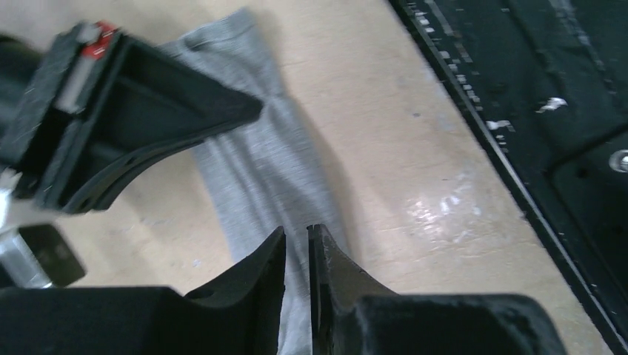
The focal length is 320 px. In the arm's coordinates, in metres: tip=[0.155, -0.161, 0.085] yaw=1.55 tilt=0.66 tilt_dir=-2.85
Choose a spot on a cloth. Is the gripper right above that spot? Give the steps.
Cloth: at (258, 160)
Where the gripper would land: (329, 198)
Gap right in the picture ≈ -0.048 m
Gap up in the picture ≈ 0.023 m
Picture right, in the arm's axes = (cos(yaw), sin(yaw)) = (cos(1.55), sin(1.55)) = (0.021, 1.000)
Picture up, in the arm's axes = (-sin(yaw), cos(yaw)) = (-1.000, 0.021)
Move = gap right × picture right + gap up × picture up = -0.048 × (0.021, 1.000) + 0.023 × (-1.000, 0.021) = (-0.024, -0.048) m
New position = tip + move = (0.155, -0.161) + (-0.024, -0.048) = (0.131, -0.209) m
Distance to move = √((-0.024)² + (-0.048)²) = 0.054 m
Lined up (within 0.02 m)? 0.054 ≥ 0.02, so no
